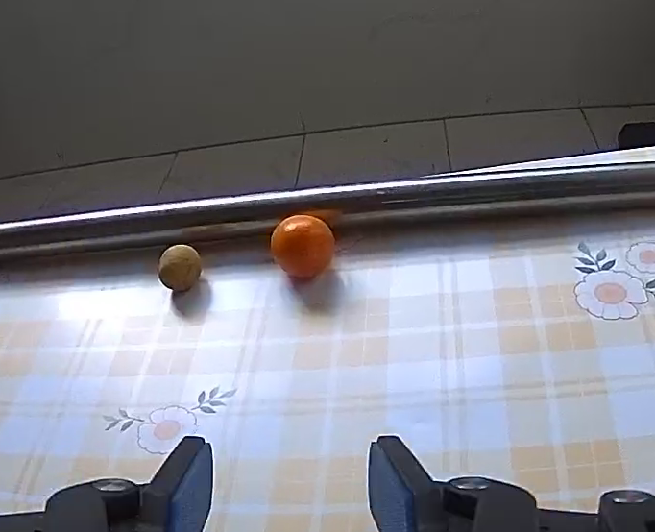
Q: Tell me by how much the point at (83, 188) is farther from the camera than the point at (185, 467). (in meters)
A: 1.43
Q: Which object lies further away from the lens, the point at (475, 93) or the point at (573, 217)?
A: point at (475, 93)
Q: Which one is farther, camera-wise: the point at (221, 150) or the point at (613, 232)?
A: point at (221, 150)
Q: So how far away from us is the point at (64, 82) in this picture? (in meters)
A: 1.49
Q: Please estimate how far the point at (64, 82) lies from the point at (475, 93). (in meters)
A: 0.89
